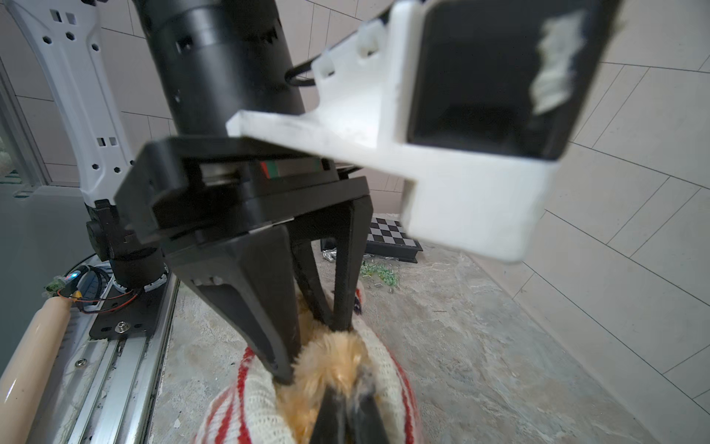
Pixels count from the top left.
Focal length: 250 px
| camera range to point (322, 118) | 3.0in |
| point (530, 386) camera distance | 16.8in |
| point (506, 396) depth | 15.8in |
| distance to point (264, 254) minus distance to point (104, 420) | -7.1in |
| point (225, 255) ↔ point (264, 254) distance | 0.5in |
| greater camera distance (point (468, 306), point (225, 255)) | point (468, 306) |
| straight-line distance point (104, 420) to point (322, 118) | 15.1in |
